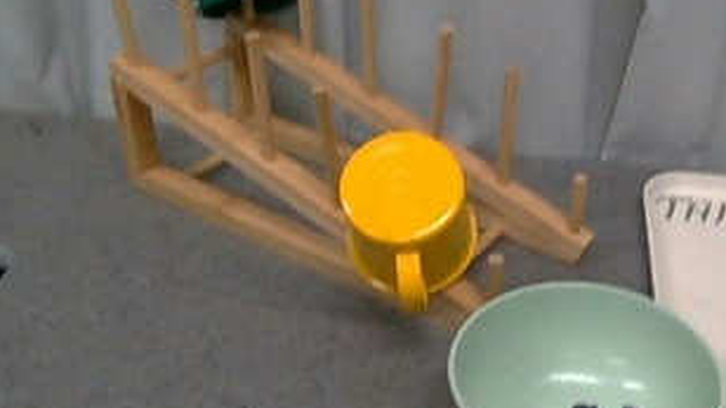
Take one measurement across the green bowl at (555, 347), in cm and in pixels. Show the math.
Actual size ~ 13.4 cm
Edge pixels: (455, 401), (712, 354)
Size in the image = sqrt((712 - 455)**2 + (401 - 354)**2) = 261 px
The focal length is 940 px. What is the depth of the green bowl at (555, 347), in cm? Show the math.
Depth = focal length * actual size / size in the image = 940 * 13.4 / 261 = 48.3 cm
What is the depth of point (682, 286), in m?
0.621
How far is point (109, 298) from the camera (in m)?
0.579
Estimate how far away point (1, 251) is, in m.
0.614
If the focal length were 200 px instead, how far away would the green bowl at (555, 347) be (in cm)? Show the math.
Depth = focal length * actual size / size in the image = 200 * 13.4 / 261 = 10.3 cm
